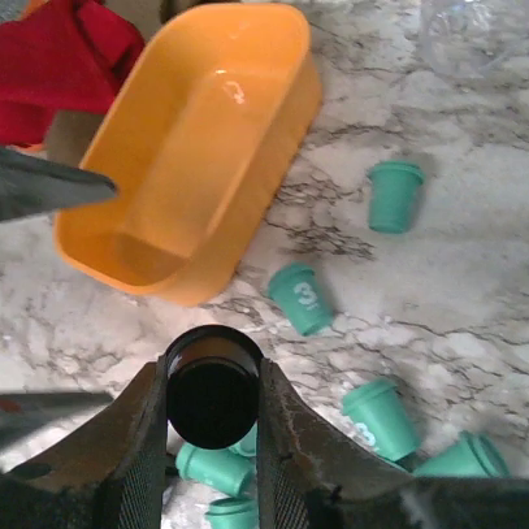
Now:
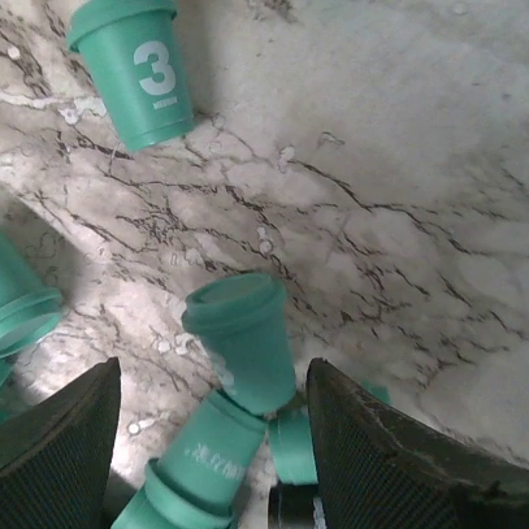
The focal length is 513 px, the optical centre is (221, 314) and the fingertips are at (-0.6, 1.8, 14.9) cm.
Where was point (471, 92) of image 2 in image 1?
[483, 261]
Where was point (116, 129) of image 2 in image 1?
[294, 327]
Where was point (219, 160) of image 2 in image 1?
[351, 332]
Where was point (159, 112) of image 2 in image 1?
[310, 311]
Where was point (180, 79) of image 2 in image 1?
[320, 297]
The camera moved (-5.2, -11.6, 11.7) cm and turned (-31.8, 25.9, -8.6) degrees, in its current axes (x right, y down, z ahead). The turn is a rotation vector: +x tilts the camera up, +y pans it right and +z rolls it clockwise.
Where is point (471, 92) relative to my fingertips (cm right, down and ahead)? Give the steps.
Same point in image 1: (483, 261)
Lens distortion: small
With the camera's turn undone = (483, 261) rotated by (31.8, -25.9, 8.6) degrees = (281, -24)
Shift in x = 281 − 471 = -190 px
Pixels from centre = 281 − 221 = 60 px
Depth = (focal length × move right − pixels from centre × move ahead) / shift = (513 × (-5.2) − 60 × 11.7) / (-190) = (-2667.6 − 702) / (-190) = -3369.6 / (-190) = 17.7 cm
Right of the camera ≈ 8.8 cm
Down from the camera ≈ -7.8 cm
Offset = (right, down, depth) − fingertips = (8.8, -7.8, 17.7) − (-0.6, 1.8, 14.9) = (9.4, -9.6, 2.8) cm
Between the fingers? no
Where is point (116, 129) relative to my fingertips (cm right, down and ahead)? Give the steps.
Same point in image 1: (294, 327)
Lens distortion: small
With the camera's turn undone = (294, 327) rotated by (31.8, -25.9, 8.6) degrees = (65, -4)
Shift in y = -4 − 129 = -133 px
Pixels from centre = -4 − 314 = -318 px
Depth = (focal length × move down − pixels from centre × move ahead) / shift = (513 × (-11.6) − (-318) × 11.7) / (-133) = (-5950.8 − (-3720.6)) / (-133) = -2230.2 / (-133) = 16.8 cm
Right of the camera = (x − centre x) × depth / focal length = (116 − 221) × 16.8 / 513 = -3.4 cm
Down from the camera = (y − centre y) × depth / focal length = (129 − 314) × 16.8 / 513 = -6.1 cm
Offset = (right, down, depth) − fingertips = (-3.4, -6.1, 16.8) − (-0.6, 1.8, 14.9) = (-2.8, -7.9, 1.9) cm
Between the fingers? no
